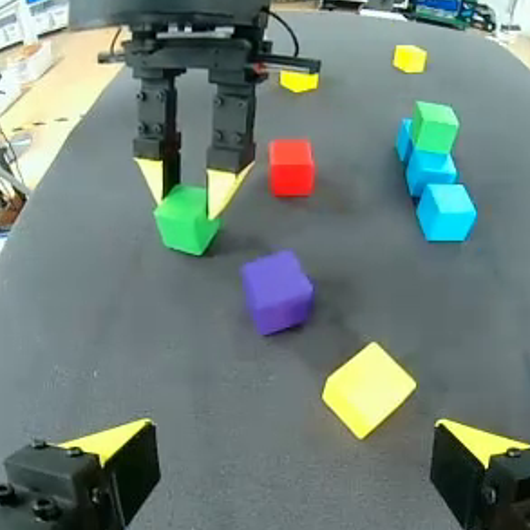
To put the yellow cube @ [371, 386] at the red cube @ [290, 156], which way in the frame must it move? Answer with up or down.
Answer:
up
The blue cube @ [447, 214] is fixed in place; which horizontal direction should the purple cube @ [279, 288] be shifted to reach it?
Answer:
right
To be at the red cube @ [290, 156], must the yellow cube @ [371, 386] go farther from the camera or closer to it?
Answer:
farther
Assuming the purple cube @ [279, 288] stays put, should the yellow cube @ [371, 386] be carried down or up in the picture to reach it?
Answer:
up
